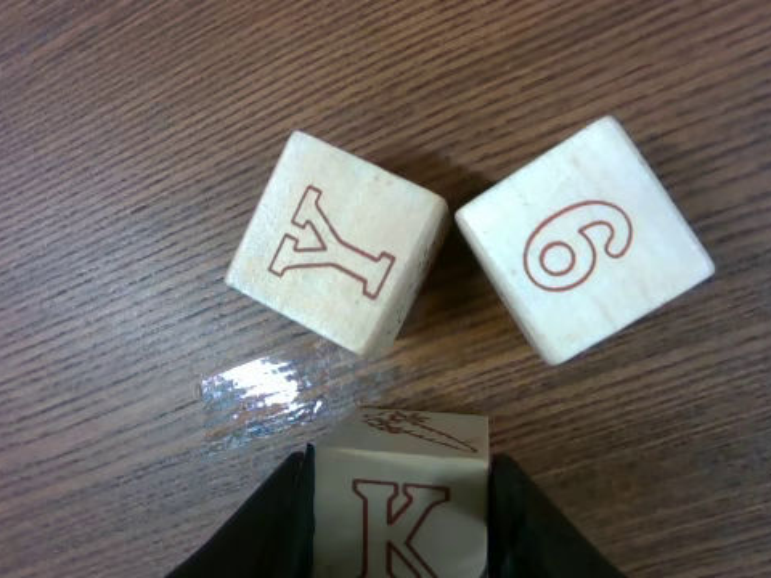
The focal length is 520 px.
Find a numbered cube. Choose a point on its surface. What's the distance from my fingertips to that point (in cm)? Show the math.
Where the fingertips would meet: pixel (400, 479), depth ≈ 9.5 cm
Numbered cube: pixel (579, 235), depth ≈ 8.2 cm
Ahead = object depth - fingertip depth = 8.2 - 9.5 = -1.3 cm
Right of the fingertips ≈ 2.8 cm
Down from the fingertips ≈ -4.3 cm
Straight-line distance = √(ahead² + right² + down²) = √((-1.3)² + 2.8² + (-4.3)²) = 5.3 cm
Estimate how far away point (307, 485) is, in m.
0.085
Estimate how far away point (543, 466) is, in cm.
11.2
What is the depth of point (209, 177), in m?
0.126
